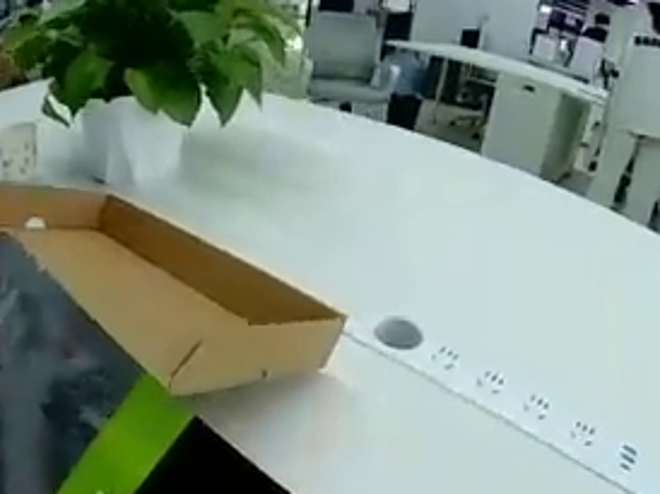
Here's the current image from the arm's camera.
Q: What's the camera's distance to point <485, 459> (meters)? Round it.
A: 0.30 m
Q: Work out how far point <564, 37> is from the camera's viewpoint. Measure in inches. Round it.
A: 189 in
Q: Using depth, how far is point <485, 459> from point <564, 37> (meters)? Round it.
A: 5.69 m
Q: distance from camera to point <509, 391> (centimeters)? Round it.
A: 37 cm
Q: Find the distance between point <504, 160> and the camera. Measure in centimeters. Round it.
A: 305 cm
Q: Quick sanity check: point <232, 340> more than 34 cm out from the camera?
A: no
